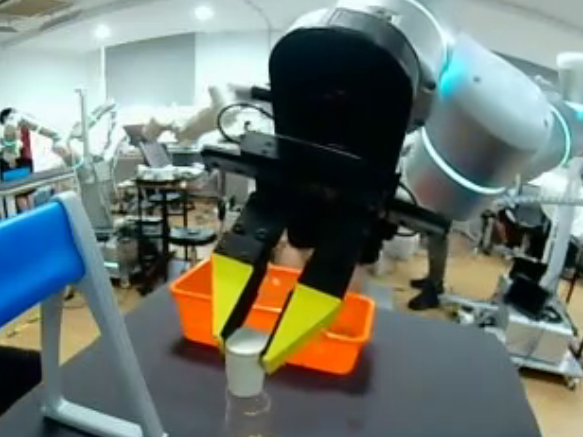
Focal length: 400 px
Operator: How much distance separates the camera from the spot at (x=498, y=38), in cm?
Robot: Close to 396.0 cm.
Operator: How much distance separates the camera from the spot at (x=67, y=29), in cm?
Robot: Close to 414.8 cm.
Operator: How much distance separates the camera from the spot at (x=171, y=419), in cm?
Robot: Close to 40.6 cm.
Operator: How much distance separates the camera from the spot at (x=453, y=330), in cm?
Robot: Close to 70.1 cm.
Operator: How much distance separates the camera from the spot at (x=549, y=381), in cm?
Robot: Close to 185.3 cm.
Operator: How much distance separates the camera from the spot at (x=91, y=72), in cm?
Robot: Close to 575.4 cm.
